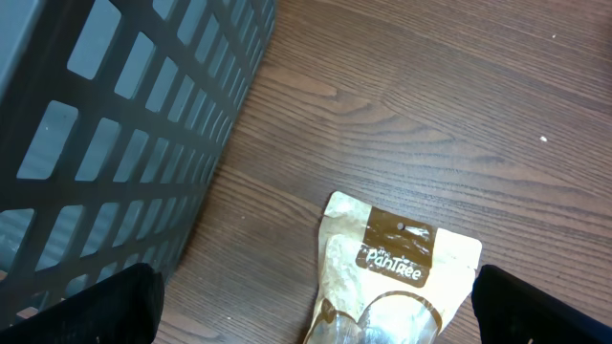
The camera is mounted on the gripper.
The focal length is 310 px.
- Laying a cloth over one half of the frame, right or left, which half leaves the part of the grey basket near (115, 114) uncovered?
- right
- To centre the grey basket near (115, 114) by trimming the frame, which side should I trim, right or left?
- right
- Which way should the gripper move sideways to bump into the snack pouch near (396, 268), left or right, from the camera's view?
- right
